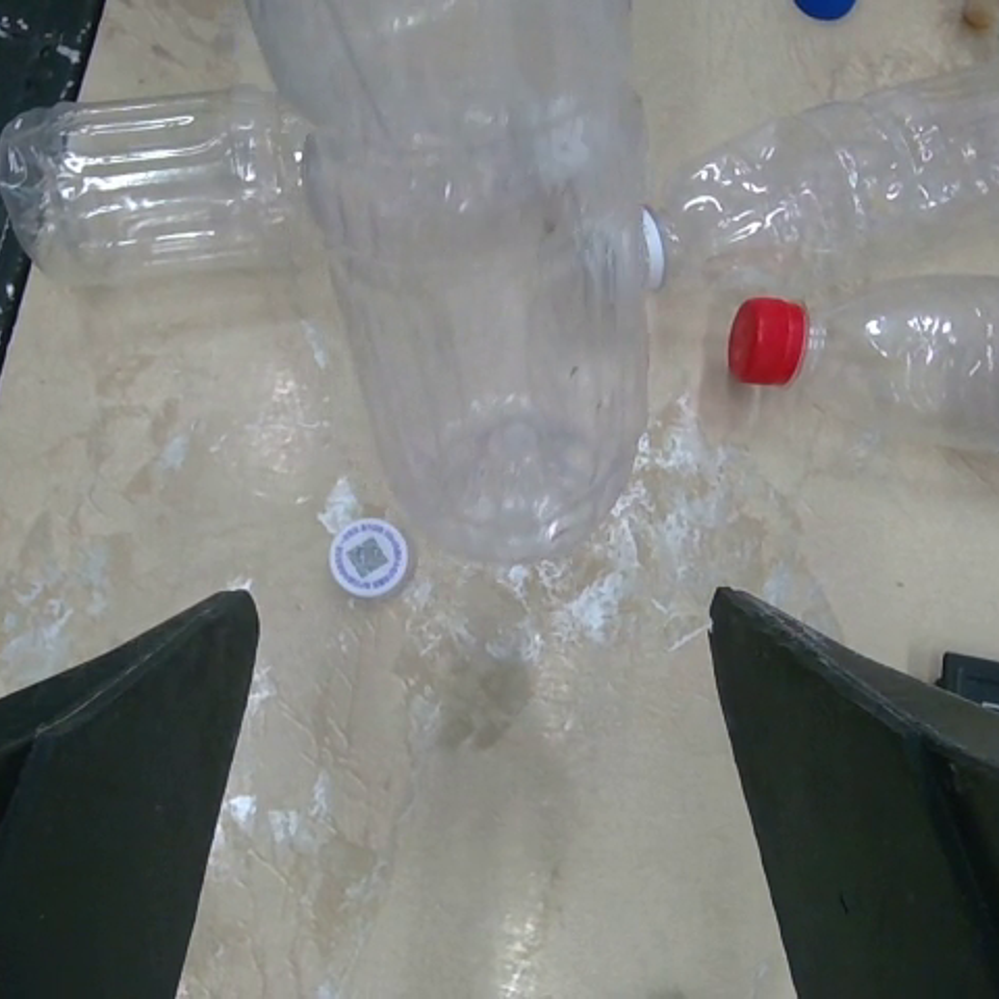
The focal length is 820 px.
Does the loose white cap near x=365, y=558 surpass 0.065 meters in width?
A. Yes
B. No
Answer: B
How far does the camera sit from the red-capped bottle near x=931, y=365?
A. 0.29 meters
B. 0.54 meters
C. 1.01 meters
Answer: A
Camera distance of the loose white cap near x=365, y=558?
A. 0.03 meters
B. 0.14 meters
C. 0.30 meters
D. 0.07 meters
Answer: C
